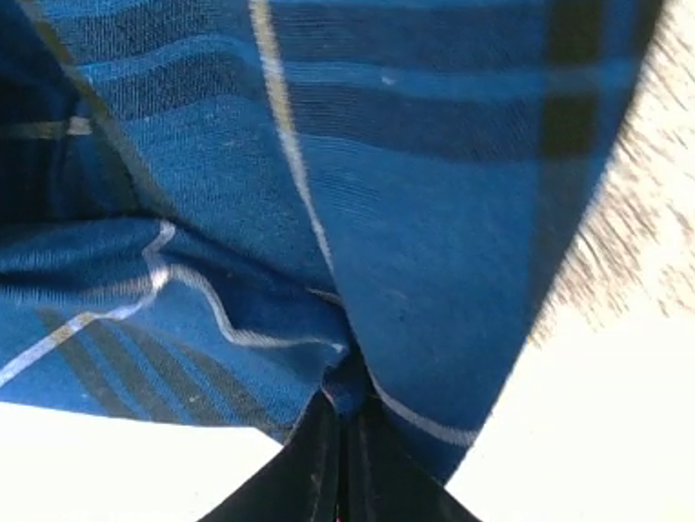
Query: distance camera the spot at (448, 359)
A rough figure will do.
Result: Around 14 centimetres
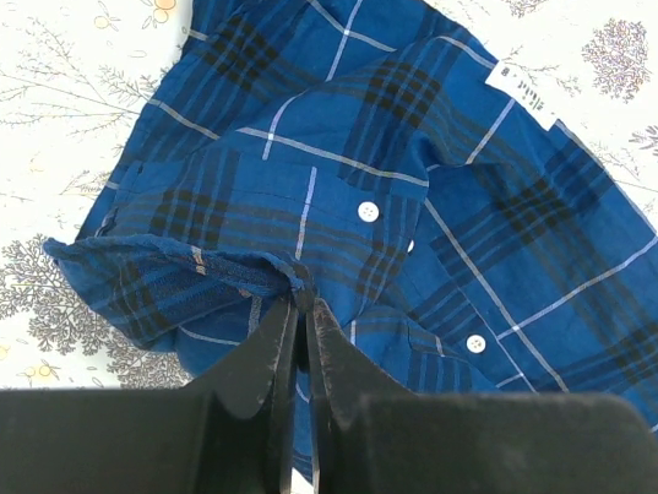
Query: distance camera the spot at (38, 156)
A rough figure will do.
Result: Around 29 centimetres
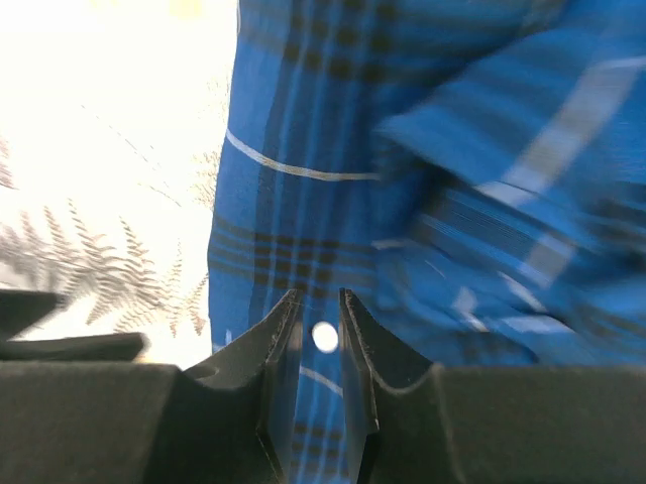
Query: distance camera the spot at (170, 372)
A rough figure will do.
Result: Around 3 centimetres
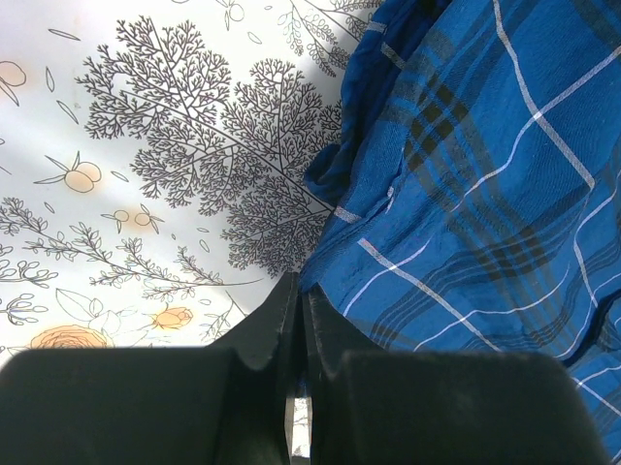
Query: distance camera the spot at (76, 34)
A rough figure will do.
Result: Around 13 centimetres
